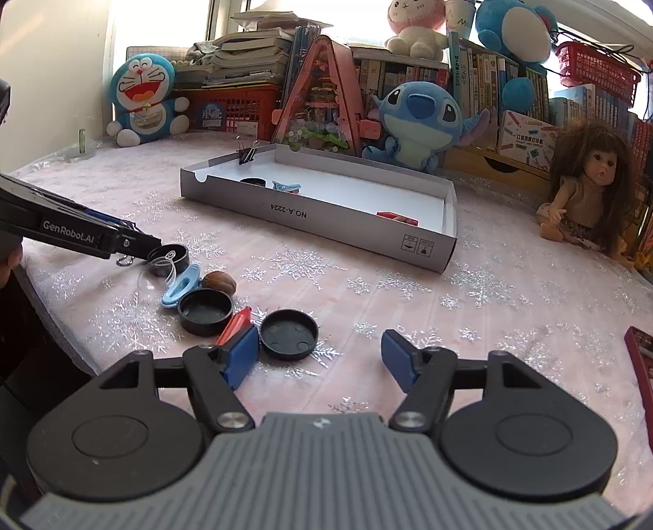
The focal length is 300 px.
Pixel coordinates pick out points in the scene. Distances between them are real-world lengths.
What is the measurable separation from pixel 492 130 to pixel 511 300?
0.437 m

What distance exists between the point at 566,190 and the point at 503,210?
0.434 feet

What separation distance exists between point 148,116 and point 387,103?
0.572 m

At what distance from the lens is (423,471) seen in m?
0.041

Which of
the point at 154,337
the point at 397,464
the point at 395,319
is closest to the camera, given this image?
the point at 397,464

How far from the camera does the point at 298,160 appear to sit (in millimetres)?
499

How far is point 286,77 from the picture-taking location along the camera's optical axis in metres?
0.609

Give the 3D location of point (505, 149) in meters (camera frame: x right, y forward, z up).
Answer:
(0.363, 0.498, 0.218)

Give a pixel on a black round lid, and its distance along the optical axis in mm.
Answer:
(288, 334), 170 mm

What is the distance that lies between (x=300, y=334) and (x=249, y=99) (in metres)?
0.652

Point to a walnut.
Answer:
(219, 283)

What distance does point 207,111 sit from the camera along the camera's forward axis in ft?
2.296

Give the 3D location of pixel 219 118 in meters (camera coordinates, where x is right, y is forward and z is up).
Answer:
(-0.267, 0.694, 0.364)

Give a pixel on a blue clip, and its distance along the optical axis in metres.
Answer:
(179, 287), 0.183 metres

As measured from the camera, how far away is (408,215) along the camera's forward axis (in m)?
0.360

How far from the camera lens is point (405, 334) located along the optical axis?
0.186m

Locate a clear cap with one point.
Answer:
(157, 274)

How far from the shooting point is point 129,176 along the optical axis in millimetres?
397

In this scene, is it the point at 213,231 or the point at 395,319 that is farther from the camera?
the point at 213,231

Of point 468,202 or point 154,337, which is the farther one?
point 468,202

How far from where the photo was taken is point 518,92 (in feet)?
1.442
